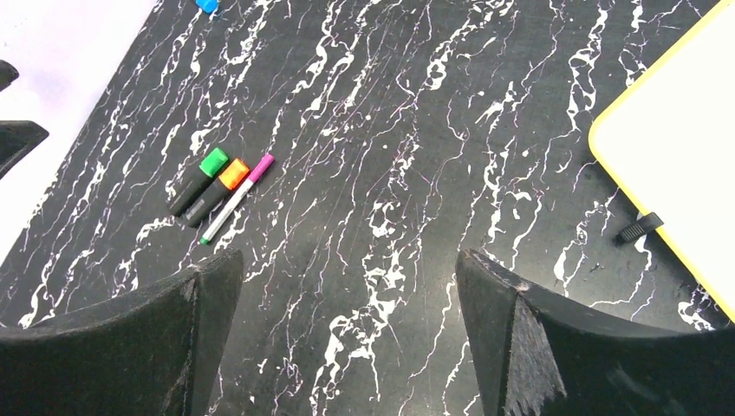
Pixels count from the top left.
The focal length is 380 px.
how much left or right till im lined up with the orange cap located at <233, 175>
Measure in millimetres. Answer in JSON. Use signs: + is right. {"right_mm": -161}
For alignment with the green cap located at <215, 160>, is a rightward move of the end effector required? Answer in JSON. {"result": false}
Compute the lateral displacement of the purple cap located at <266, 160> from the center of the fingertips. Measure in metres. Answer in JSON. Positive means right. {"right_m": -0.118}
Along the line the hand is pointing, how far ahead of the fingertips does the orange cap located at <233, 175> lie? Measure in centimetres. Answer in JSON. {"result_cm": 26.5}
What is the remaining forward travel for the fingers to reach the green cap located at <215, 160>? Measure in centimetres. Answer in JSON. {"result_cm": 29.2}
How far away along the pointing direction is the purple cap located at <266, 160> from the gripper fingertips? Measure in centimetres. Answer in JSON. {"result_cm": 27.8}
